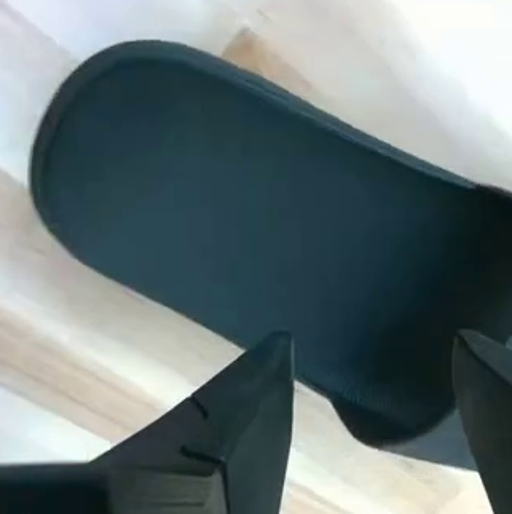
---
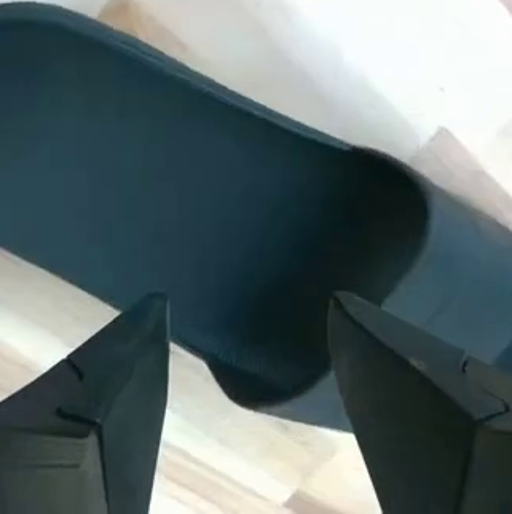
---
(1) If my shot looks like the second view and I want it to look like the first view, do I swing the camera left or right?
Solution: Left
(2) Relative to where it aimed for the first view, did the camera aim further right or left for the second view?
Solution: Right
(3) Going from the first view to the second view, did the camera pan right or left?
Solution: Right
